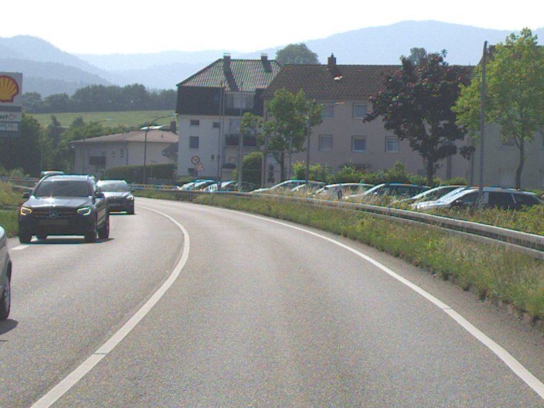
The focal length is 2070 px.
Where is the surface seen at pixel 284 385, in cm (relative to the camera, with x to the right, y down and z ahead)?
(9, 137, 1579)

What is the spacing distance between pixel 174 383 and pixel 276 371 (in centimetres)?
133

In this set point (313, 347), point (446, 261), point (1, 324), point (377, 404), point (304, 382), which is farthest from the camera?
point (446, 261)

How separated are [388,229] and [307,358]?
3106 cm

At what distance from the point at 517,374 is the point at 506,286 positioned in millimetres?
9333

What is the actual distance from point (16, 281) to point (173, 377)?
237 inches

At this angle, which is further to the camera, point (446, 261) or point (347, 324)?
point (446, 261)

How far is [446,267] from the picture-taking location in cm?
3389

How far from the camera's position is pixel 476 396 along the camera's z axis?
49.3 ft

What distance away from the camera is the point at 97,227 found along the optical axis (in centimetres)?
5208

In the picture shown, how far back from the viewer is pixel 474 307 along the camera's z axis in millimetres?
25022

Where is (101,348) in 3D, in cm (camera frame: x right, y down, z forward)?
(-154, 131, 1888)

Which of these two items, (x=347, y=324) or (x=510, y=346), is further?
(x=347, y=324)

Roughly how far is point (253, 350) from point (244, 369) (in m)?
1.84

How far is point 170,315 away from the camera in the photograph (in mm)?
23542

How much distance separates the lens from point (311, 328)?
21689mm

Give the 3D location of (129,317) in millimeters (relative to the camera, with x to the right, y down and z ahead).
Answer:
(-1604, 1276, 23520)

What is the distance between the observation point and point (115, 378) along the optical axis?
1628cm

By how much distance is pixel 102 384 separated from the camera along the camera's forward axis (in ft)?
51.5

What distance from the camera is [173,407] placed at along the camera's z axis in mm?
14306

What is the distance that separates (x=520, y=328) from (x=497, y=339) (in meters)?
1.55

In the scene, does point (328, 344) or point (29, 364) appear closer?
point (29, 364)

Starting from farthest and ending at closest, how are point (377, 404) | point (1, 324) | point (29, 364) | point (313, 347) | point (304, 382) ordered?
1. point (1, 324)
2. point (313, 347)
3. point (29, 364)
4. point (304, 382)
5. point (377, 404)
